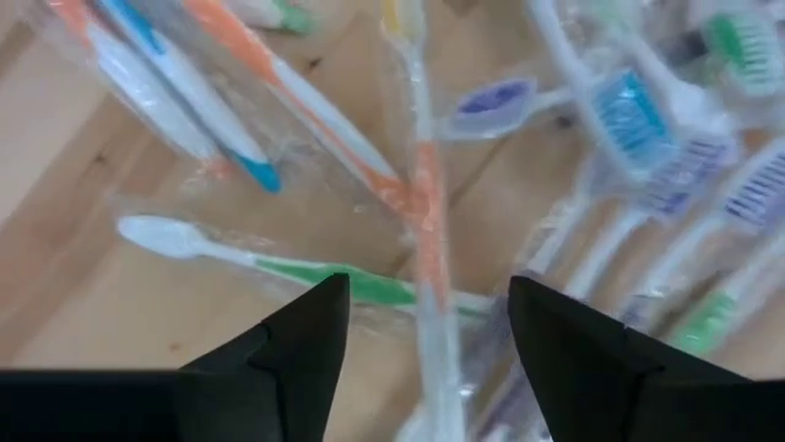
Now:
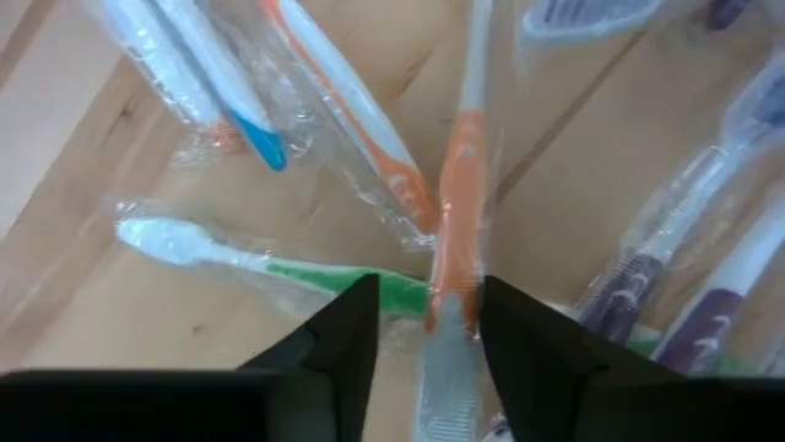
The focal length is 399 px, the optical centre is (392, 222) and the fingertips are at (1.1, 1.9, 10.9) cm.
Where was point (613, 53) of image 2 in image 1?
[489, 149]
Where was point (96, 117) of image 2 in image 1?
[71, 159]
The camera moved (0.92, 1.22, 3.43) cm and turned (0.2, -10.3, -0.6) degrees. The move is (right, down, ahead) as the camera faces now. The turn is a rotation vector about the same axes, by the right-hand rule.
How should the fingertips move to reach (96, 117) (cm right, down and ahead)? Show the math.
Same point in image 1: (71, 159)
Lens distortion: small
Corrected for the turn = (71, 159) rotated by (-0.2, 10.3, 0.6) degrees = (176, 165)
Parallax in x = 176 - 96 = 80 px
Pixels from centre = 176 - 392 = -216 px
Depth = (focal length · move right - pixels from centre · move ahead) / parallax = (399 · 0.92 - (-216) · 3.43) / 80 = (367.08 - (-740.88)) / 80 = 1107.96 / 80 = 13.8 cm
Right of the camera ≈ -10.4 cm
Down from the camera ≈ -3.7 cm
From the fingertips = (right, down, depth) - fingertips = (-10.4, -3.7, 13.8) - (1.1, 1.9, 10.9) = (-11.5, -5.6, 2.9) cm
Between the fingers? no
